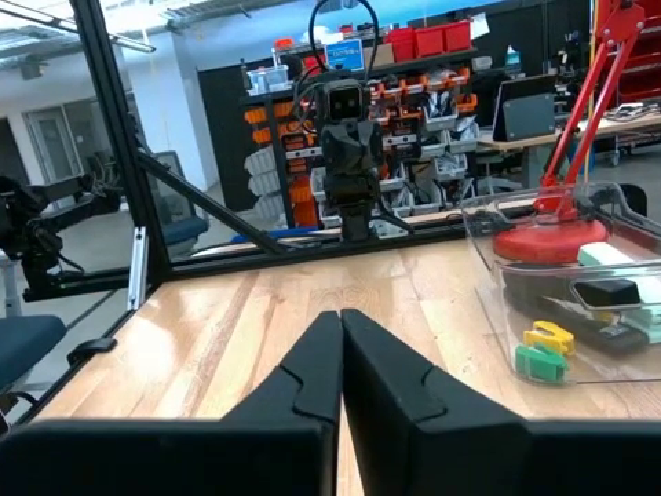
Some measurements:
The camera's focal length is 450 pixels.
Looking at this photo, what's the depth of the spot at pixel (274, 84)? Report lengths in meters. Approx. 2.715 meters
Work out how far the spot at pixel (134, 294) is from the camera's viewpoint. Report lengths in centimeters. Approx. 69.9 centimeters
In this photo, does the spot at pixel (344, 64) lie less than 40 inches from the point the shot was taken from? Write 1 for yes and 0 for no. 0
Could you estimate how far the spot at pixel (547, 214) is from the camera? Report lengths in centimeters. Approx. 66.2 centimeters
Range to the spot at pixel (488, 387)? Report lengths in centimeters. Approx. 38.7 centimeters
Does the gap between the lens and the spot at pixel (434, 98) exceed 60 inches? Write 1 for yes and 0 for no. 1
